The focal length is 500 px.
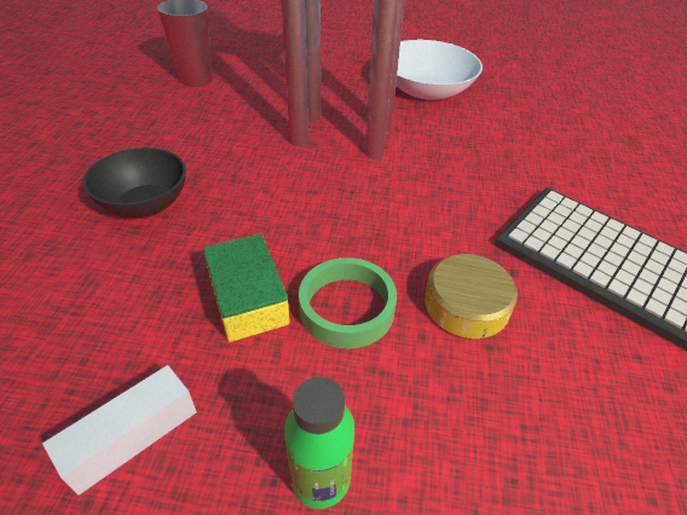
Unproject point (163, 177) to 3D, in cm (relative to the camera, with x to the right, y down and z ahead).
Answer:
(-21.2, -9.5, 60.2)

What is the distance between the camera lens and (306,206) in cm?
59.1

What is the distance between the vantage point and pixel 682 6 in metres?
1.165

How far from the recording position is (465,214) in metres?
0.588

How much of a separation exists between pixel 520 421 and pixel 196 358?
281mm

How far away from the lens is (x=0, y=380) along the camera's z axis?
1.396 feet

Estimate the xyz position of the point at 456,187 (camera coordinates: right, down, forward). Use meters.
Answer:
(0.145, -0.089, 0.624)

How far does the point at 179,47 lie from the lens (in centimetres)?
73.7

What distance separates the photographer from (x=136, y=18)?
96.7cm

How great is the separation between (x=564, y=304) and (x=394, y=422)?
0.728ft

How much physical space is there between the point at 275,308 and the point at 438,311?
149mm

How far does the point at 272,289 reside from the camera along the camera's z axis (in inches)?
17.54

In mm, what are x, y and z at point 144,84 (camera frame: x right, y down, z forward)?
(-307, -269, 787)

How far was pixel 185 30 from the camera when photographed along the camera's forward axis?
71.7 cm

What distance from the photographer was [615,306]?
0.482m

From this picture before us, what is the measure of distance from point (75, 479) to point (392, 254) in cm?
33.8

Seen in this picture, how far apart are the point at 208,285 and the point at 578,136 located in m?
0.575
